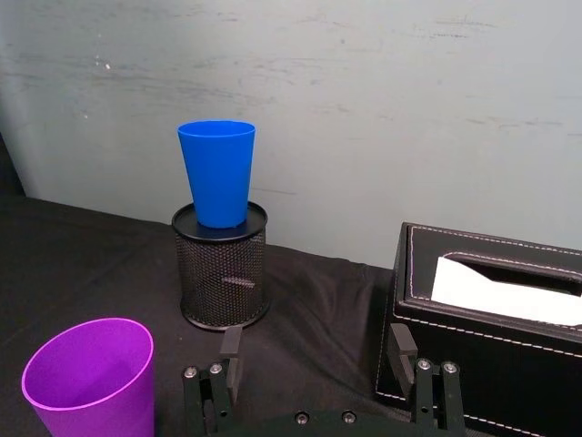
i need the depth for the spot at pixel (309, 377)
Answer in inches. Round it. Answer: Around 11in
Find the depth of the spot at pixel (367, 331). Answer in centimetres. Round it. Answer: Around 34cm
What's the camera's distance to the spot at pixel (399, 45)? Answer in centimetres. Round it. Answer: Around 59cm
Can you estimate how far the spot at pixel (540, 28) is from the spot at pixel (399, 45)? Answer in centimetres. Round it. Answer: Around 20cm
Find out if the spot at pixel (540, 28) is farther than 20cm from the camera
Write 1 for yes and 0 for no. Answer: 1
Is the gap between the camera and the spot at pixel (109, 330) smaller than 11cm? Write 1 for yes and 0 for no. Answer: 0
